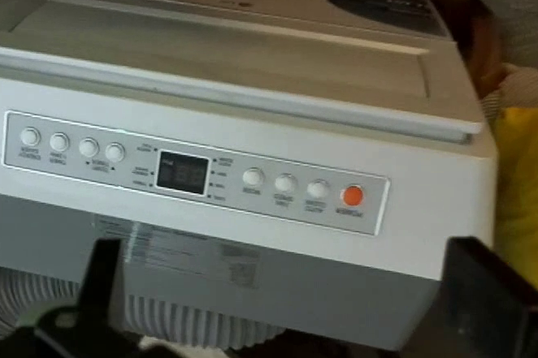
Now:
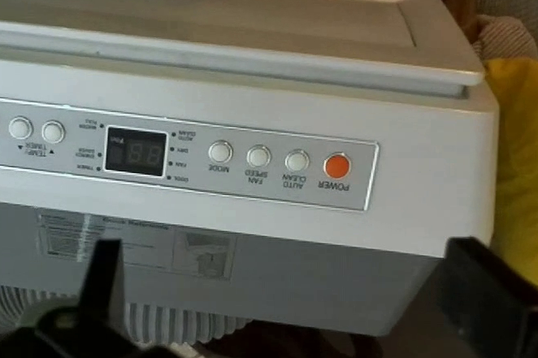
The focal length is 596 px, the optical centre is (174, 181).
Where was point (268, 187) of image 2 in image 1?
[293, 210]
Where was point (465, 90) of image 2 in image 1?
[468, 137]
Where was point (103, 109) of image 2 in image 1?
[157, 136]
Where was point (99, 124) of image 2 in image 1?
[153, 148]
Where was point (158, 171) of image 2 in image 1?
[199, 190]
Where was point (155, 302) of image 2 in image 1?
[193, 304]
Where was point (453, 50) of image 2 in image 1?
[461, 102]
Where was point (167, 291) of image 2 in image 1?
[202, 294]
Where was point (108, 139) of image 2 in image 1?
[160, 160]
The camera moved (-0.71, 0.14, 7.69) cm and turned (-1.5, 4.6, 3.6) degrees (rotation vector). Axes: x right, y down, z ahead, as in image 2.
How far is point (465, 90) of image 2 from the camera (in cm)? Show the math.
In image 1: (468, 137)
Lens distortion: small
Without the rotation = (468, 137) rotated by (1.5, -4.6, -3.6) degrees = (408, 107)
Shift in x = 408 − 465 = -57 px
Pixels from centre = 408 − 174 = 234 px
Depth = (focal length × move right − pixels from centre × move ahead) ÷ shift = (596 × (-0.71) − 234 × 7.69) ÷ (-57) = (-423.16 − 1799.46) ÷ (-57) = -2222.62 ÷ (-57) = 39.0 cm
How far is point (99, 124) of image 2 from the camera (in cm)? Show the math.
In image 1: (153, 148)
Lens distortion: small
Without the rotation = (153, 148) rotated by (1.5, -4.6, -3.6) degrees = (102, 135)
Shift in y = 135 − 124 = 11 px
Pixels from centre = 135 − 181 = -46 px
Depth = (focal length × move down − pixels from centre × move ahead) ÷ shift = (596 × 0.14 − (-46) × 7.69) ÷ 11 = (83.44 − (-353.74)) ÷ 11 = 437.18 ÷ 11 = 39.7 cm
